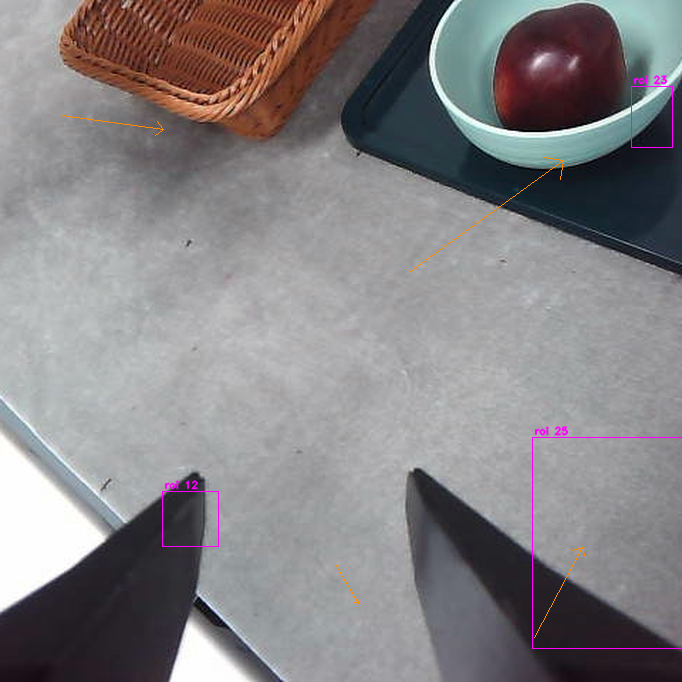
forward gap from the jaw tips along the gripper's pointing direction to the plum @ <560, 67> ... 21.3 centimeters
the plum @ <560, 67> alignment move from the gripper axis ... 11.7 centimeters to the right; 8.1 centimeters up
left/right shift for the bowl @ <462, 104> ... 8.2 centimeters to the right
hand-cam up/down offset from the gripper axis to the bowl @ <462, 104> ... 6.5 centimeters up
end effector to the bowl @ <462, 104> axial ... 24.8 centimeters
